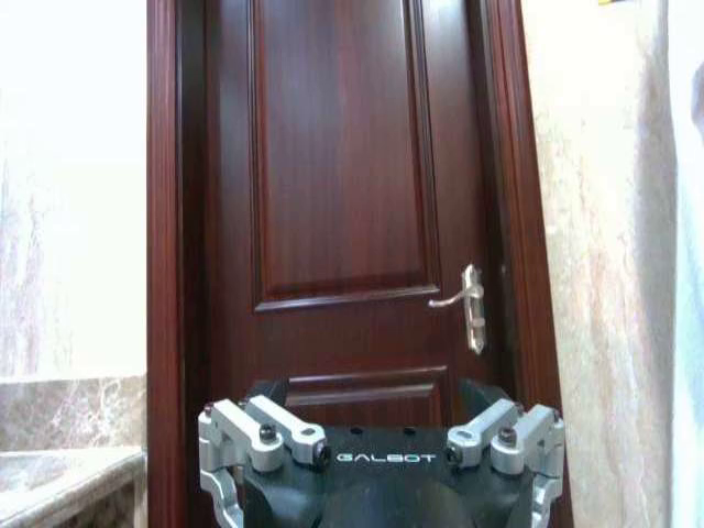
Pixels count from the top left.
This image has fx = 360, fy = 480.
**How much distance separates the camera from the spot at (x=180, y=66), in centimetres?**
84.4 cm

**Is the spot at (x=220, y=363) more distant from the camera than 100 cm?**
no

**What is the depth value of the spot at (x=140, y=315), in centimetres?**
80.0 cm

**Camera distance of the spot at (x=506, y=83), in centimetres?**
72.8 cm

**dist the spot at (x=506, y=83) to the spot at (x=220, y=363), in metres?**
0.788 m

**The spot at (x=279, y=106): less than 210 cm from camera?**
yes

